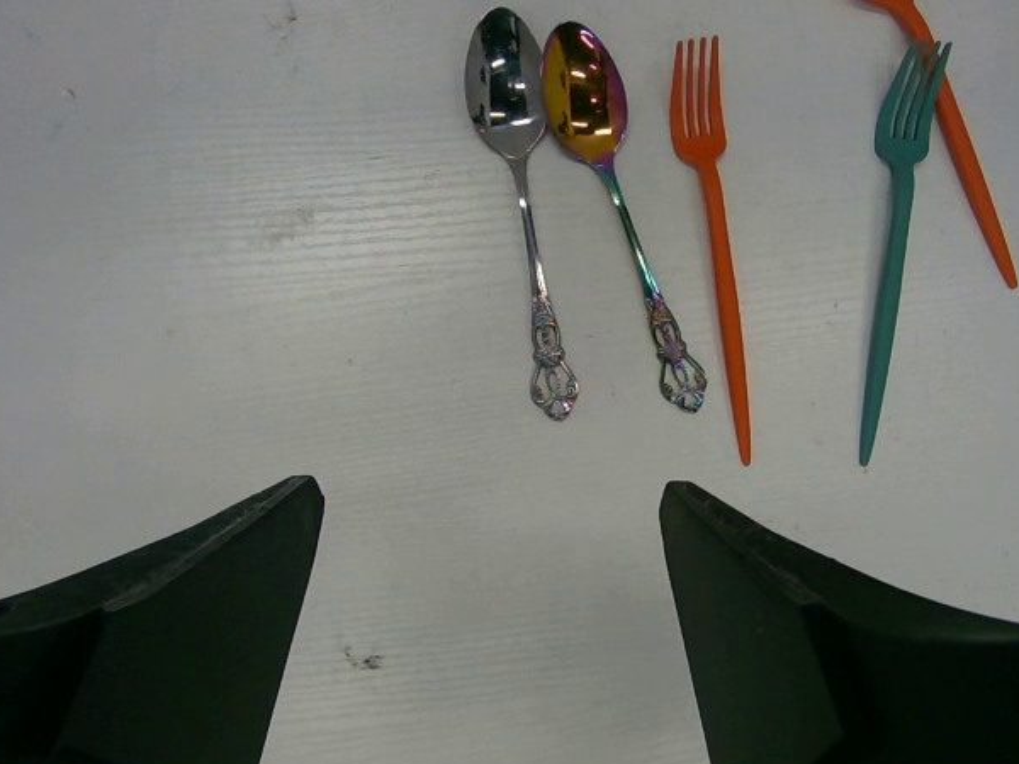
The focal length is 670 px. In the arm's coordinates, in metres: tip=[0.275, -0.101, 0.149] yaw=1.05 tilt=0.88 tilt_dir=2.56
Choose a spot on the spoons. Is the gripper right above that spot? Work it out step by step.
Spoons: pixel (505, 75)
Where the gripper would land: (479, 456)
Error right in the picture ~ 0.009 m
Error up in the picture ~ 0.149 m
Picture right, in the arm's axes = (cos(yaw), sin(yaw)) = (cos(1.05), sin(1.05)) = (0.498, 0.867)
Picture up, in the arm's axes = (-sin(yaw), cos(yaw)) = (-0.867, 0.498)
Move = error right * picture right + error up * picture up = 0.009 * (0.498, 0.867) + 0.149 * (-0.867, 0.498) = (-0.125, 0.082) m
Target = tip + move = (0.275, -0.101) + (-0.125, 0.082) = (0.150, -0.019) m
Distance to move = sqrt((-0.125)**2 + 0.082**2) = 0.149 m
Lined up (within 0.02 m)? 0.149 >= 0.02, so no
